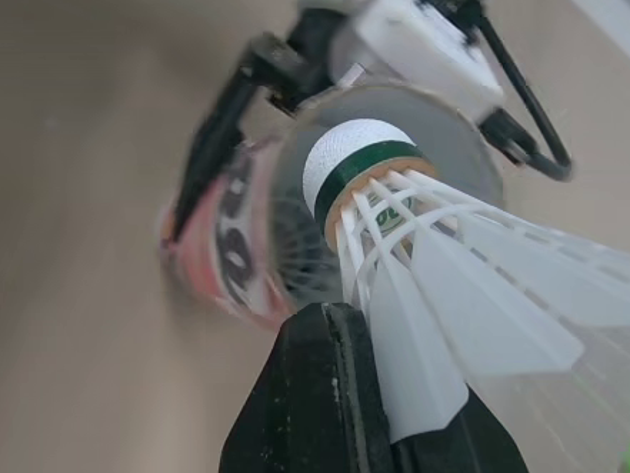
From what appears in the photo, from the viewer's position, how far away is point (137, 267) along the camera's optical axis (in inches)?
9.87

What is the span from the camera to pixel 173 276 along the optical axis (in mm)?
259

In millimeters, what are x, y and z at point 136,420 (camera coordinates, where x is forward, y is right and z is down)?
(225, -74, 76)

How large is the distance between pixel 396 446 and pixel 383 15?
13.4 cm

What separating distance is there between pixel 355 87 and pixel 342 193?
40 mm

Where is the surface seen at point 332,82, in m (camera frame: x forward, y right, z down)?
(0.208, 0.006, -0.056)

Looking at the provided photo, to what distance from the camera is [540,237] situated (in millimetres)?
79

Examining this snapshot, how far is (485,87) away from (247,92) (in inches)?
3.56

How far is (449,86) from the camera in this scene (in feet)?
0.555

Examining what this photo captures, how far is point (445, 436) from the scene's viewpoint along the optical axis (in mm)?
60

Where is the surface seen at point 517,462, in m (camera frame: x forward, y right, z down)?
(0.060, 0.022, 0.025)

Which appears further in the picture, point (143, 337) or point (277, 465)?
point (143, 337)

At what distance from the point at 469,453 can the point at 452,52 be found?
137 millimetres

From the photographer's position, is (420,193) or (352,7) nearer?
(420,193)

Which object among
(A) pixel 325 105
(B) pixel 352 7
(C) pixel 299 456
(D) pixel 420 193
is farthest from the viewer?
(B) pixel 352 7

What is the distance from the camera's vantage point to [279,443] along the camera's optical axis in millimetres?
61

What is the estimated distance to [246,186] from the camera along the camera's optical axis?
158 millimetres

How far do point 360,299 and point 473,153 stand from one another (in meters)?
0.071

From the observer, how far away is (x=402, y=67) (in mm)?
167

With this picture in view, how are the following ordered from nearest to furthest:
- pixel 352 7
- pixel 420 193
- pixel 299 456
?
1. pixel 299 456
2. pixel 420 193
3. pixel 352 7

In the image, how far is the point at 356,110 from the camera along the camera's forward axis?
0.429ft
